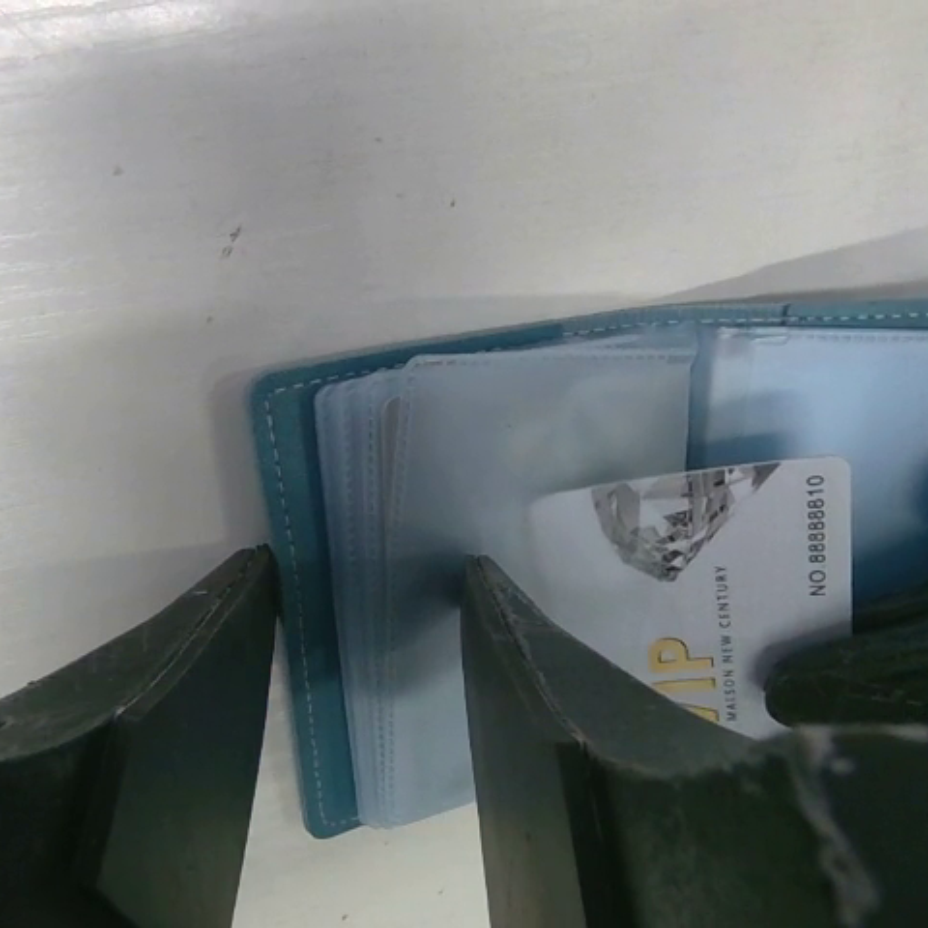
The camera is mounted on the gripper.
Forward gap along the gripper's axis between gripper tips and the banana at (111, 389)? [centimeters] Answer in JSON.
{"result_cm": null}
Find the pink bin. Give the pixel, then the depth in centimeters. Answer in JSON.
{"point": null, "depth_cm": null}
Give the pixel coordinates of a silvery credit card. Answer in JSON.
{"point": [706, 561]}
